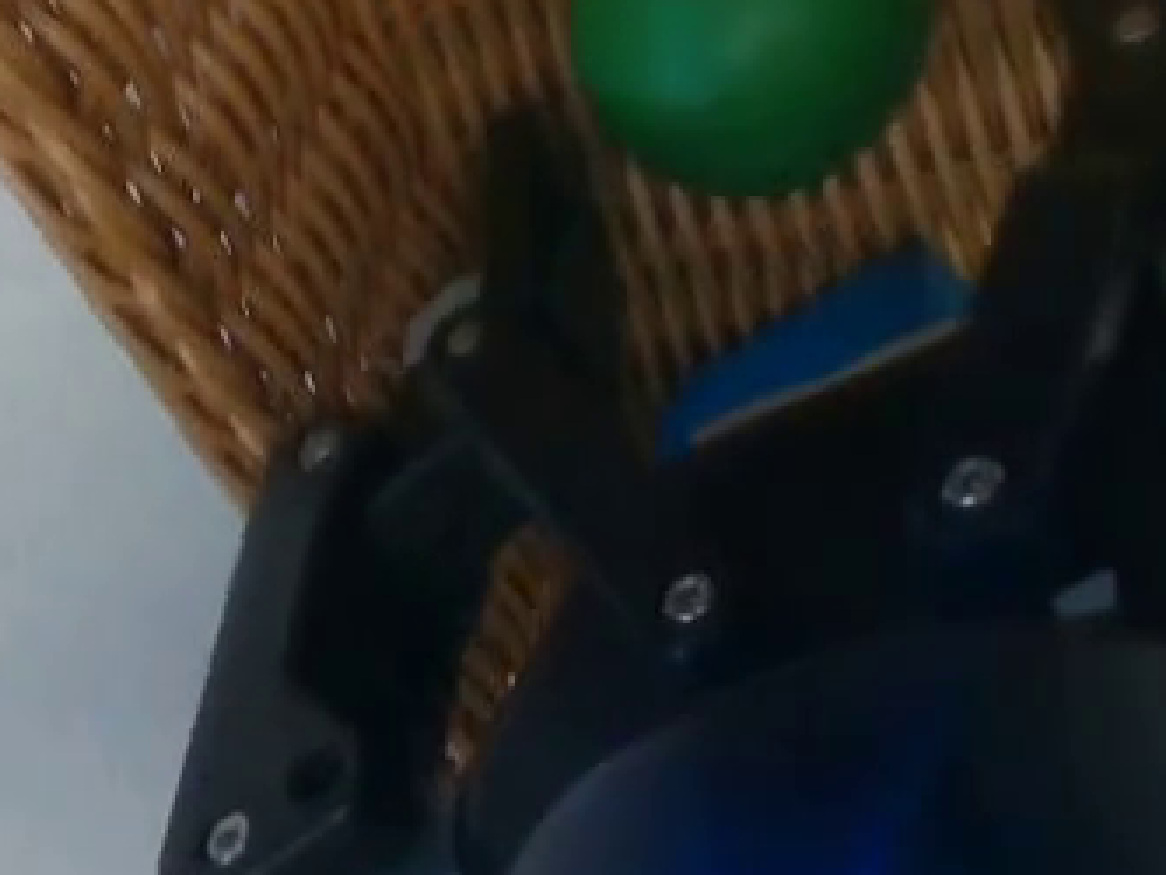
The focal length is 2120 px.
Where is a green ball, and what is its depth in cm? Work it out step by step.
Position in the image: (754, 12)
Endpoints: (568, 15), (936, 15)
Apparent size = 936 - 568 = 368 px
Physical size ≈ 4.4 cm
Depth = focal length · physical size / apparent size = 2120 · 4.4 / 368 = 25.3 cm
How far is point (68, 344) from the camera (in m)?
0.359
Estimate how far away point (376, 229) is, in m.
0.299
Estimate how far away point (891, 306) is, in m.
0.301
